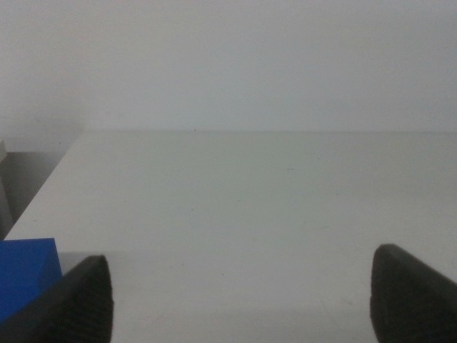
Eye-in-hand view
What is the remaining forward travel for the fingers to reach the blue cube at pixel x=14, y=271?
Around 15.8cm.

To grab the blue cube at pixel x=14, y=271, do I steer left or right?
Left.

